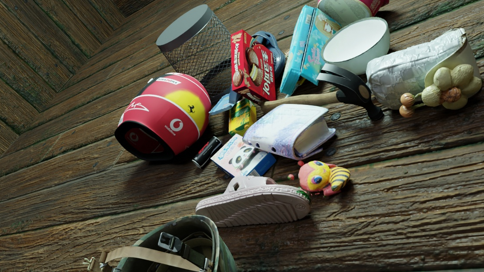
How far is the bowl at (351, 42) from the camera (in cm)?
90.3
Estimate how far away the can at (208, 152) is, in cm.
100.0
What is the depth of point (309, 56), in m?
0.95
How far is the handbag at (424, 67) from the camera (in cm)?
69.0
